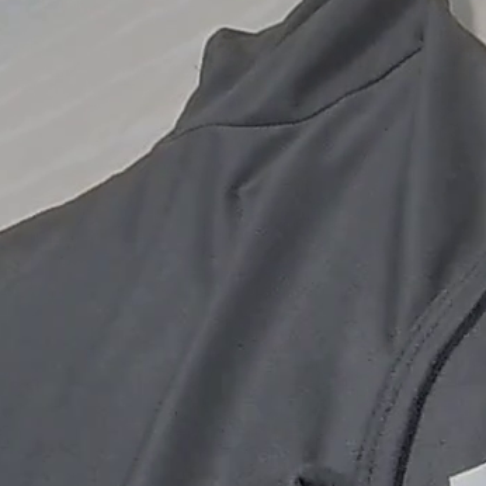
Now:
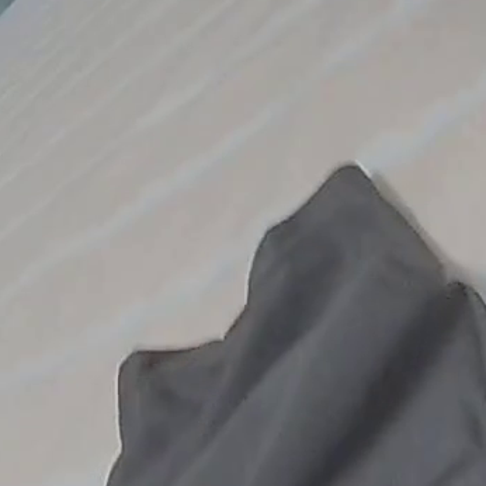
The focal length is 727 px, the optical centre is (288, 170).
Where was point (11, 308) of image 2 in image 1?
[107, 51]
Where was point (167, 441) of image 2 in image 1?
[233, 73]
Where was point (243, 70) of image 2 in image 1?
out of view
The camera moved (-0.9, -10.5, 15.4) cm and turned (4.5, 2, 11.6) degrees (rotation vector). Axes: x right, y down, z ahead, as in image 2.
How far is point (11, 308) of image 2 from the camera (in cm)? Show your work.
Same point in image 1: (107, 51)
Lens distortion: too large to triangulate
Depth by eye ≈ 43.7 cm
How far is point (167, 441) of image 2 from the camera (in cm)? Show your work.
Same point in image 1: (233, 73)
Lens distortion: too large to triangulate
Depth by eye ≈ 23.5 cm
